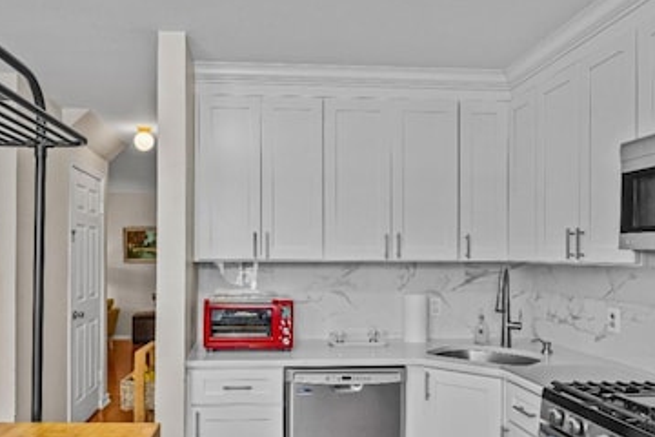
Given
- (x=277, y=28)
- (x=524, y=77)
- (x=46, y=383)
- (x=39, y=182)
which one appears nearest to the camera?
(x=39, y=182)

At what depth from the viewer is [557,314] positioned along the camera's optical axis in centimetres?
348

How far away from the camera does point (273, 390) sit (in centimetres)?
303

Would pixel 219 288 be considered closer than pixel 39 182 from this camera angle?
No

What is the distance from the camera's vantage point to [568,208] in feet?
9.75

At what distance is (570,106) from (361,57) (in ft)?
3.47

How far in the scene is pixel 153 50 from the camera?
3.29 m

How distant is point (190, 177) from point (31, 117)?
1585 mm

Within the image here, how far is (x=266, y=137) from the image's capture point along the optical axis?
345 centimetres

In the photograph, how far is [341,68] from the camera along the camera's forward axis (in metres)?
3.51

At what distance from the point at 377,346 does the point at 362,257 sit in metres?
0.50

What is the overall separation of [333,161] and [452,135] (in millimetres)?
691

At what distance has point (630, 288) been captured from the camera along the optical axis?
290cm

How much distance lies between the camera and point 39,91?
1.91m

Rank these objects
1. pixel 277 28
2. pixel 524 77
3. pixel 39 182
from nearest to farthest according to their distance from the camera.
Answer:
pixel 39 182 → pixel 277 28 → pixel 524 77

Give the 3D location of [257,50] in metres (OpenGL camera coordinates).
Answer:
(-0.36, 0.85, -3.24)

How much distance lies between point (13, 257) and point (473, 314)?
2845mm

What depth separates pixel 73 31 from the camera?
3003mm

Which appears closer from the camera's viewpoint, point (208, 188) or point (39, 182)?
point (39, 182)

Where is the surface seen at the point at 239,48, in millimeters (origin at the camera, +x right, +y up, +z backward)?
(-452, 855, -3212)

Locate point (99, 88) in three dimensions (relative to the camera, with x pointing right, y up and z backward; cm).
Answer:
(-151, 86, -412)

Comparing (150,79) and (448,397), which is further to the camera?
(150,79)

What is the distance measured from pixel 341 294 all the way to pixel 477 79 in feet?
4.73
